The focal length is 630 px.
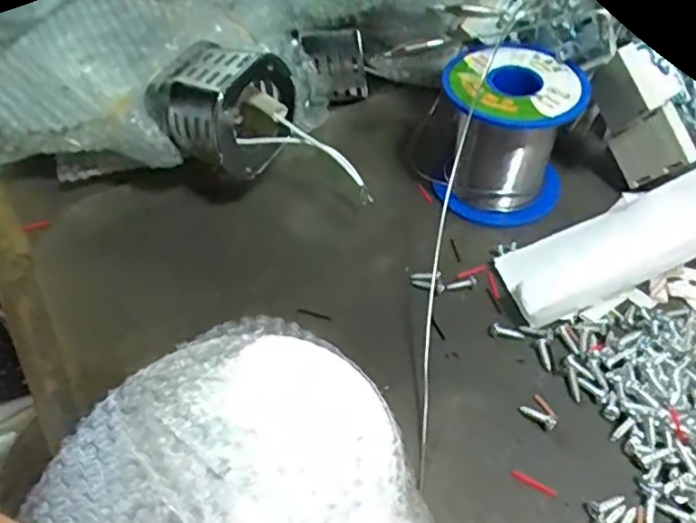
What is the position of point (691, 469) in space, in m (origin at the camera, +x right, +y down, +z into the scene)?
(0.120, 0.072, 0.222)

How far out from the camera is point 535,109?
283 millimetres

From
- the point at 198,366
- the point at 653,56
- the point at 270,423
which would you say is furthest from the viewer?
the point at 653,56

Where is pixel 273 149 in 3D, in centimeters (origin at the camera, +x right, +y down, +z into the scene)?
(-3.9, -5.8, 32.7)

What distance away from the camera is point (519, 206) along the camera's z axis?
12.99 inches

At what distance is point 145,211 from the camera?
0.345m

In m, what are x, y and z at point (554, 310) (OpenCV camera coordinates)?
(0.087, 0.021, 0.267)

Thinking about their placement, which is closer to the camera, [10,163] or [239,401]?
[239,401]

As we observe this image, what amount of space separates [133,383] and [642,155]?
0.843 feet

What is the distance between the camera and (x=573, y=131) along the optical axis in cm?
35.8

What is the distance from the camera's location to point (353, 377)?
0.233 m

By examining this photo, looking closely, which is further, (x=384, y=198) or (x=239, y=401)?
(x=384, y=198)

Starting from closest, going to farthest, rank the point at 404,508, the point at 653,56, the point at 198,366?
1. the point at 404,508
2. the point at 198,366
3. the point at 653,56

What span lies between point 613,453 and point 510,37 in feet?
0.685

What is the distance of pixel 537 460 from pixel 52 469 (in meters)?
0.172

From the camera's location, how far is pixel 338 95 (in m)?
0.385

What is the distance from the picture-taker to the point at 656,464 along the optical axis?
224 mm

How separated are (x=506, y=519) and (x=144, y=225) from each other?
232mm

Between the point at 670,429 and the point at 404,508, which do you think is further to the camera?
the point at 670,429

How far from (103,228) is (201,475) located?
0.173 meters

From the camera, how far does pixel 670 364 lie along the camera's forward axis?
0.244 metres

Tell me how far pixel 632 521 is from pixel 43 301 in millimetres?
264

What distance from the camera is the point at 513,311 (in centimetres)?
27.8
